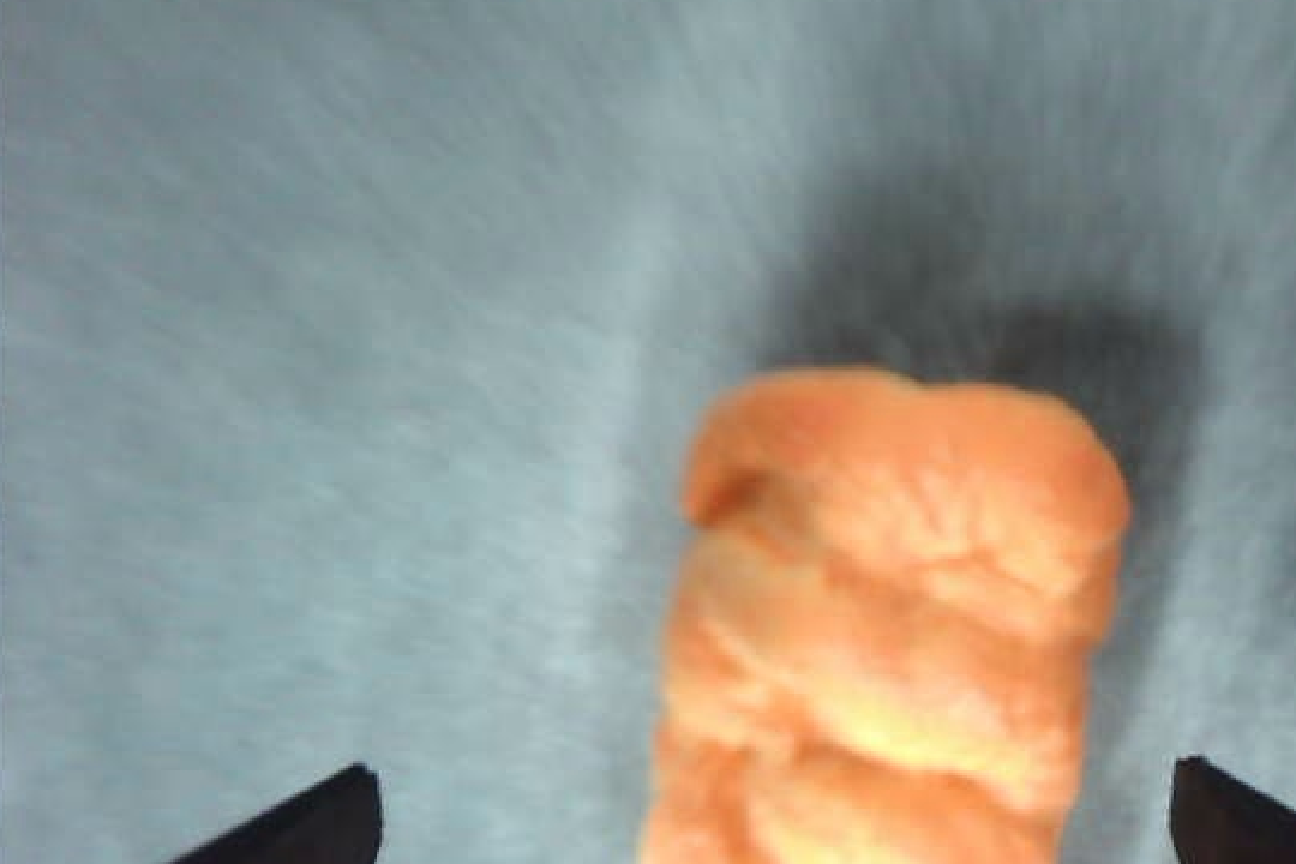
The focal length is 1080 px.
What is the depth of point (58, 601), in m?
0.208
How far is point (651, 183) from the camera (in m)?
0.166
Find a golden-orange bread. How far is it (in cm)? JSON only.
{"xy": [877, 733], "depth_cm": 12.3}
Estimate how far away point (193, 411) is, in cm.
19.3
